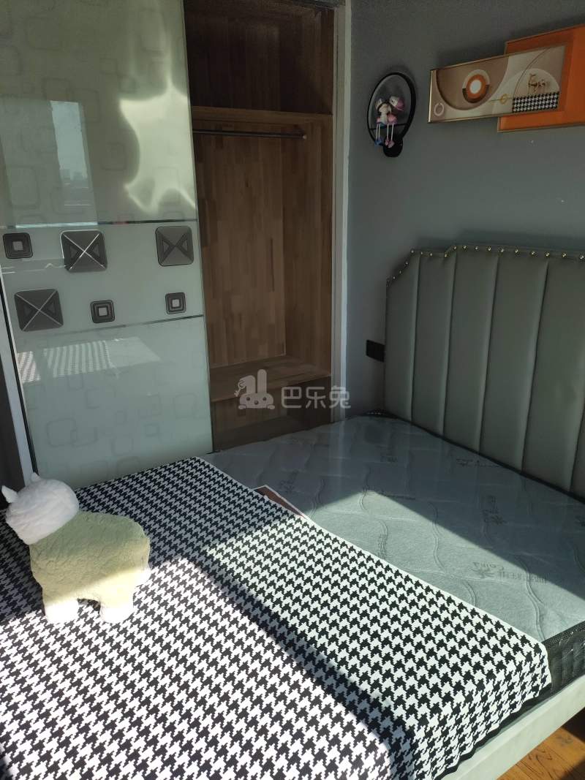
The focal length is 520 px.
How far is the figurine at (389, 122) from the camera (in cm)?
236.1
